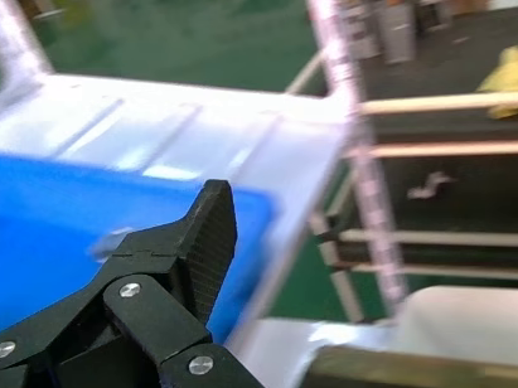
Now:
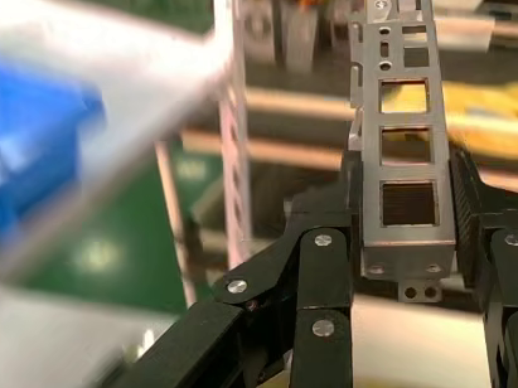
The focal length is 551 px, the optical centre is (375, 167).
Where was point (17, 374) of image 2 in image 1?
out of view
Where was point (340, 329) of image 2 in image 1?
on the gripper
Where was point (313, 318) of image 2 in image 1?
on the gripper
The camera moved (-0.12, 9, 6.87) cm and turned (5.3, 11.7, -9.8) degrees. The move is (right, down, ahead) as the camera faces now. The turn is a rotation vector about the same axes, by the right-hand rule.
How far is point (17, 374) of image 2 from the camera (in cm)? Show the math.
Same point in image 1: out of view, so can't triangulate
Depth ≈ 64.2 cm
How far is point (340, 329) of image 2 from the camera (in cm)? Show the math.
Same point in image 1: it moves with the camera, so can't triangulate
Depth ≈ 9.5 cm
